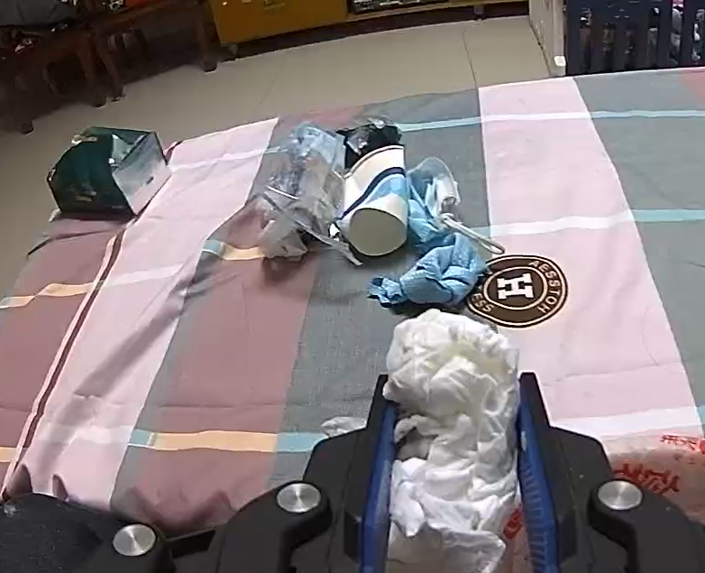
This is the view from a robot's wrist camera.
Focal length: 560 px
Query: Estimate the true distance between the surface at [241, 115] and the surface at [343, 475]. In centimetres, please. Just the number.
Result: 204.5
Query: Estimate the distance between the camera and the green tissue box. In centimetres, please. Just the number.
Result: 60.8
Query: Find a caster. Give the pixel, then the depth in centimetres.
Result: not in the image
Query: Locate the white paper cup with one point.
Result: [379, 208]
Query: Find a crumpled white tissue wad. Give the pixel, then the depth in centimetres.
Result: [452, 398], 10.8 cm
